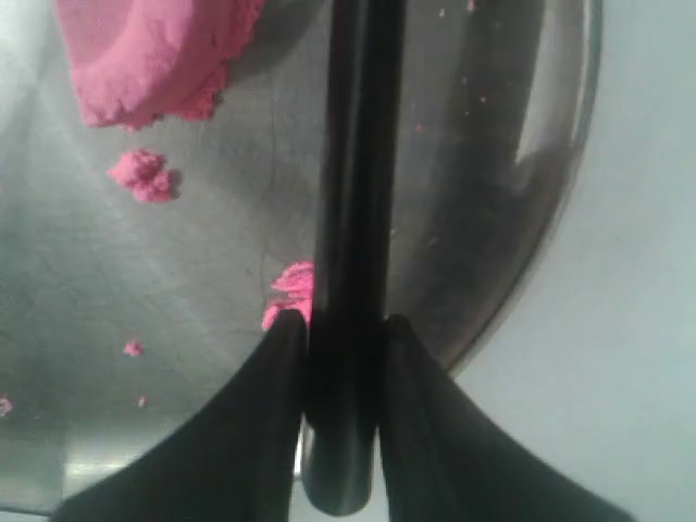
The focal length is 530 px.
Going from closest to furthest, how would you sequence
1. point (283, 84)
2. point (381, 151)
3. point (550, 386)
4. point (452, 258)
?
point (381, 151) → point (283, 84) → point (452, 258) → point (550, 386)

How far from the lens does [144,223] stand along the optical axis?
5.56 inches

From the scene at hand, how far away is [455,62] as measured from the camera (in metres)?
0.128

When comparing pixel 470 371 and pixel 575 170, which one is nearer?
pixel 575 170

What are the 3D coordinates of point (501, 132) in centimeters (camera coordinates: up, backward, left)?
(2.7, -13.5, -3.9)

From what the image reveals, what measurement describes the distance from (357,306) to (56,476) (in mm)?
123

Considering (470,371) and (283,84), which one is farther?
(470,371)

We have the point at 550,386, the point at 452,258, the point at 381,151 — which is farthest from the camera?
the point at 550,386

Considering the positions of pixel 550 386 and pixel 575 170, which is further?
pixel 550 386

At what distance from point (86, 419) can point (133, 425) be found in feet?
0.046

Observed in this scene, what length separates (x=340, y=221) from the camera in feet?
0.344

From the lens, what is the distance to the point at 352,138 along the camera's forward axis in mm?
101

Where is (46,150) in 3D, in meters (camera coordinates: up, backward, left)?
(0.022, -0.133, 0.074)

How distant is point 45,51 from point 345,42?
2.90 inches

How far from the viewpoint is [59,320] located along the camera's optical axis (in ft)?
0.501

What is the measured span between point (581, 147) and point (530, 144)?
0.045 feet

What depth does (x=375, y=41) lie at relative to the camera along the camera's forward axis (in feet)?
0.321

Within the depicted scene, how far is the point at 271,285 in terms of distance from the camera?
14.8cm

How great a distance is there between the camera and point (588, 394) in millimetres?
171

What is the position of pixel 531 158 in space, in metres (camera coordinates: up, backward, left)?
(0.021, -0.138, -0.047)

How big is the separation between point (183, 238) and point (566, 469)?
146mm

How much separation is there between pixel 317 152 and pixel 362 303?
4.5cm

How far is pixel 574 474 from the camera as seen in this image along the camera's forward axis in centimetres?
18.4
